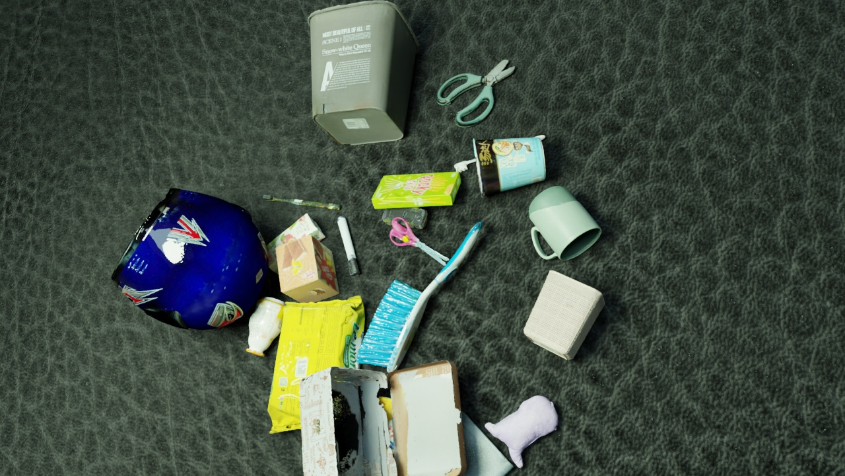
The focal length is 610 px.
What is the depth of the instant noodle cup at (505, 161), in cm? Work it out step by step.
Edges: (476, 164), (545, 164)
Physical size across the line of sight ≈ 12.5 cm
Apparent size = 545 - 476 = 69 px
Depth = focal length × physical size / apparent size = 610 × 12.5 / 69 = 110.5 cm
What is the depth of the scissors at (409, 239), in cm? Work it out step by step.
Edges: (392, 219), (444, 266)
Physical size across the line of sight ≈ 12.9 cm
Apparent size = √((444 - 392)² + (266 - 219)²) = 70 px
Depth = focal length × physical size / apparent size = 610 × 12.9 / 70 = 112.4 cm
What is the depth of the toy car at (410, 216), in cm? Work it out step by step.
Edges: (382, 215), (427, 219)
Physical size across the line of sight ≈ 8.7 cm
Apparent size = √((427 - 382)² + (219 - 215)²) = 45 px
Depth = focal length × physical size / apparent size = 610 × 8.7 / 45 = 117.9 cm
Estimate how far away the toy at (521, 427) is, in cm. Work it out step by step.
Edges: (503, 442), (553, 402)
Physical size across the line of sight ≈ 10.0 cm
Apparent size = √((553 - 503)² + (442 - 402)²) = 64 px
Depth = focal length × physical size / apparent size = 610 × 10.0 / 64 = 95.3 cm
